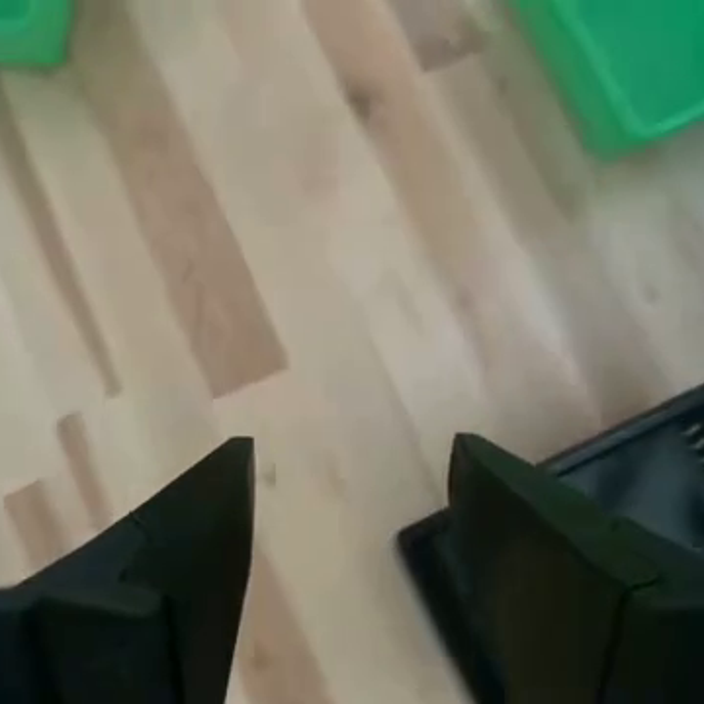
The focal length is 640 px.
Centering the tool tip on the black basket seen at (677, 511) calls for a sideways translation of 6.2 inches right.
For the jaws to point directly at the black basket seen at (677, 511), the camera frame direction is down.
Moving straight along its axis, the tool tip reaches the level of the black basket seen at (677, 511) after 5.3 inches.
